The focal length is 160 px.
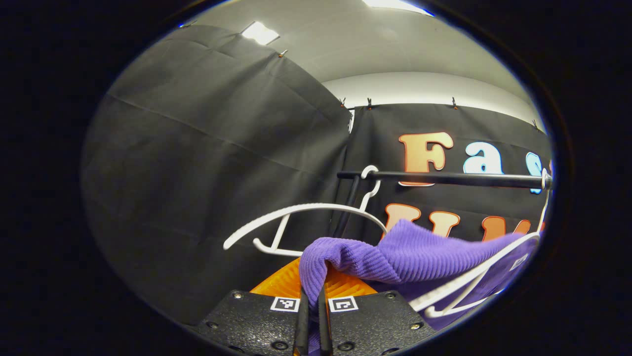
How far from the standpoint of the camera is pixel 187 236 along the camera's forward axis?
34.6cm

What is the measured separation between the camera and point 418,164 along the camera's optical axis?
23.76 inches

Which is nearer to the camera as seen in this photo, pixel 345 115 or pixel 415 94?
pixel 345 115

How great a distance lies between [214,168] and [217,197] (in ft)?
0.337

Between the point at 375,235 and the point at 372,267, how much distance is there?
24.30 inches

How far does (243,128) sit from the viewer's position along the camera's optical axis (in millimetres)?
484

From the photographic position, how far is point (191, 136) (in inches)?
14.04

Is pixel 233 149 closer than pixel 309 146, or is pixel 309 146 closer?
pixel 233 149

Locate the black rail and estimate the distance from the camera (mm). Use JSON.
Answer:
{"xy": [445, 178], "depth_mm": 165}

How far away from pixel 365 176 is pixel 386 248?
0.165m

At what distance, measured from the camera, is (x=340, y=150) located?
2.846 ft

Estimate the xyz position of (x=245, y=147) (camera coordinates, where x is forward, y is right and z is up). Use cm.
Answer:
(49.4, -23.9, 13.2)

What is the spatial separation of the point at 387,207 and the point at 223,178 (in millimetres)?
645

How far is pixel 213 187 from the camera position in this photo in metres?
0.421

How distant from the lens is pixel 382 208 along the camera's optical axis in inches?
25.27

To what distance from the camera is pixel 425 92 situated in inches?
47.46

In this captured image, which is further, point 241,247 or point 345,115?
point 345,115

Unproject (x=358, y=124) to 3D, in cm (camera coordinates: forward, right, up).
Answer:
(91.9, 27.3, 40.4)

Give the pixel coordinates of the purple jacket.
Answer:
[419, 255]
